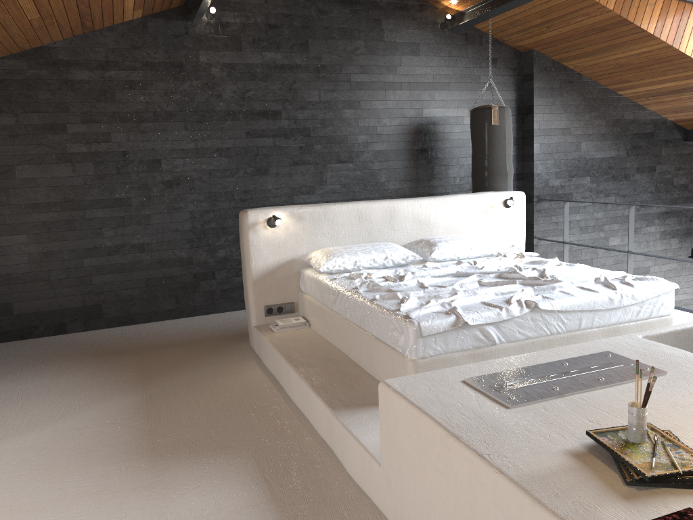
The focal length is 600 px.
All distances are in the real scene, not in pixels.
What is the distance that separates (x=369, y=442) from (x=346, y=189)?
13.4 ft

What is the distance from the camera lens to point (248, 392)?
3882 mm

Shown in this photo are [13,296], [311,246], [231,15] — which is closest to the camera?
[311,246]

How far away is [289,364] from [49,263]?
2.94 m

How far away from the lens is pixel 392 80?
21.3 feet

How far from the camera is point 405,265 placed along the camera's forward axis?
4.65 m

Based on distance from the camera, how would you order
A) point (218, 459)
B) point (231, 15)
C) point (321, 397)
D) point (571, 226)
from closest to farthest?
1. point (218, 459)
2. point (321, 397)
3. point (231, 15)
4. point (571, 226)

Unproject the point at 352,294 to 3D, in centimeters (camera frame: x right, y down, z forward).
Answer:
(4, 22, 377)

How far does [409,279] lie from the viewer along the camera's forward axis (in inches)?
161

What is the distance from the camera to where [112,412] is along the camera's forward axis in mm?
3659

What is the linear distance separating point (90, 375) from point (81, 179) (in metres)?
1.98

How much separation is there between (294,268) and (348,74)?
254 cm

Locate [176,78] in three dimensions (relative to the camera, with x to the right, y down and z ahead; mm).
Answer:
(-1595, -1691, 5645)

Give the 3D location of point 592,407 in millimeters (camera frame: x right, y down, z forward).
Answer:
(824, 499, 2010)

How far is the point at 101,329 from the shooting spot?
18.6 ft

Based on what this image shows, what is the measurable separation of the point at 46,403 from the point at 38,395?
0.20 m

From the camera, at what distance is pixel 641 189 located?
771cm

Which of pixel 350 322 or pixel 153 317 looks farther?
pixel 153 317

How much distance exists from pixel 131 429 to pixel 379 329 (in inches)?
59.6

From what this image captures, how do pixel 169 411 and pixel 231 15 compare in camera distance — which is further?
pixel 231 15

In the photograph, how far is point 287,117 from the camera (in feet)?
20.0

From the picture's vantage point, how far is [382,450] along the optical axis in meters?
2.40
